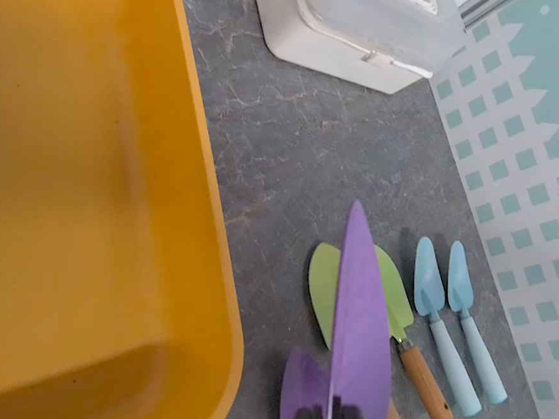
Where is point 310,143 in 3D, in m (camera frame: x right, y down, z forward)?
(0.038, -0.071, 0.481)

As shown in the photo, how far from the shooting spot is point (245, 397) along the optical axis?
34.0 cm

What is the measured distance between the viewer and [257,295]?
1.228 ft

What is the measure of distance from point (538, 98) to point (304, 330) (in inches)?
22.94

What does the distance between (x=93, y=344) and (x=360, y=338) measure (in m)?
0.222

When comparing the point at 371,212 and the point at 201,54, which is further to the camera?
the point at 371,212

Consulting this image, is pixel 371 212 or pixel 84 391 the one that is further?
pixel 371 212

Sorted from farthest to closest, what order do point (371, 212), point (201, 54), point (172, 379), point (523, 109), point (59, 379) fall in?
point (523, 109), point (371, 212), point (201, 54), point (172, 379), point (59, 379)

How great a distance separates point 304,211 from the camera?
44.3 centimetres

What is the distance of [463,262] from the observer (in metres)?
0.592

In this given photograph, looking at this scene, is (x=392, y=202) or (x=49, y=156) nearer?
(x=49, y=156)

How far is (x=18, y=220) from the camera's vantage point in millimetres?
274

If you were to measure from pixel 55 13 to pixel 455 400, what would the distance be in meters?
0.553

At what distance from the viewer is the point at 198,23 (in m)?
0.423

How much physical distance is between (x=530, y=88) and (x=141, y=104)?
65.9cm

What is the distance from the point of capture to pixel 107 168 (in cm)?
31.8

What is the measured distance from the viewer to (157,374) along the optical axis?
0.295m

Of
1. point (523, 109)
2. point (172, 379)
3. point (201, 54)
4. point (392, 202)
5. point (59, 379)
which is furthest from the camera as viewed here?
point (523, 109)

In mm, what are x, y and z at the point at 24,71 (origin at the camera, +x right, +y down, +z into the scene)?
(-168, -87, 302)

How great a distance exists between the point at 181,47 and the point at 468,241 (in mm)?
542

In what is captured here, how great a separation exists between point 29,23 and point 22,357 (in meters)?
0.209

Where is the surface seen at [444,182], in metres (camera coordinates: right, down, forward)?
(0.274, -0.042, 0.673)

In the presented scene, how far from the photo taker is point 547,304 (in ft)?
2.277
